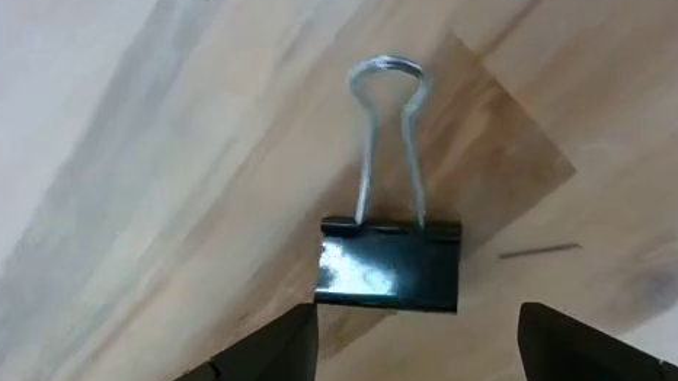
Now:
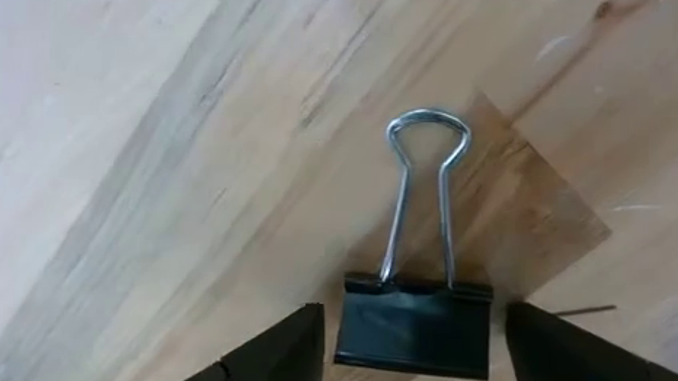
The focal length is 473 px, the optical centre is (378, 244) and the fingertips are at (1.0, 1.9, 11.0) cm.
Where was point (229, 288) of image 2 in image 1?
[215, 226]
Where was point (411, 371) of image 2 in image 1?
[387, 307]
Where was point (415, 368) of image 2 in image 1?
[391, 305]
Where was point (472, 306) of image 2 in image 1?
[442, 245]
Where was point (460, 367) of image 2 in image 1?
[433, 302]
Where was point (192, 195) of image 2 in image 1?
[176, 134]
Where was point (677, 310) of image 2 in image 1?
[639, 249]
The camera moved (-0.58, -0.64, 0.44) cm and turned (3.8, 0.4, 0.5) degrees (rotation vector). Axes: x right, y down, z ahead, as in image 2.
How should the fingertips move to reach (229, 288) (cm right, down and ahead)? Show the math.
In image 1: (215, 226)
Lens distortion: small
Corrected for the turn = (215, 226) rotated by (-3.8, -0.4, -0.5) degrees = (211, 259)
Shift in y = 259 - 288 = -29 px
Pixels from centre = 259 - 244 = 15 px
Depth = (focal length × move down - pixels from centre × move ahead) / shift = (473 × (-0.64) - 15 × 0.44) / (-29) = (-302.72 - 6.6) / (-29) = -309.32 / (-29) = 10.7 cm
Right of the camera = (x - centre x) × depth / focal length = (229 - 378) × 10.7 / 473 = -3.4 cm
Down from the camera = (y - centre y) × depth / focal length = (288 - 244) × 10.7 / 473 = 1.0 cm
Offset = (right, down, depth) - fingertips = (-3.4, 1.0, 10.7) - (1.0, 1.9, 11.0) = (-4.4, -0.9, -0.3) cm
Would closing now pinch that exact spot? maybe
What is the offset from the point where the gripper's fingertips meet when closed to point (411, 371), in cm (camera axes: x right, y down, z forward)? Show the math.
In image 1: (387, 307)
Lens distortion: small
Corrected for the turn = (387, 307) rotated by (-3.8, -0.4, -0.5) degrees = (384, 339)
Shift in y = 339 - 371 = -32 px
Pixels from centre = 339 - 244 = 95 px
Depth = (focal length × move down - pixels from centre × move ahead) / shift = (473 × (-0.64) - 95 × 0.44) / (-32) = (-302.72 - 41.8) / (-32) = -344.52 / (-32) = 10.8 cm
Right of the camera = (x - centre x) × depth / focal length = (411 - 378) × 10.8 / 473 = 0.8 cm
Down from the camera = (y - centre y) × depth / focal length = (371 - 244) × 10.8 / 473 = 2.9 cm
Offset = (right, down, depth) - fingertips = (0.8, 2.9, 10.8) - (1.0, 1.9, 11.0) = (-0.2, 1.0, -0.2) cm
Would closing now pinch that exact spot? yes
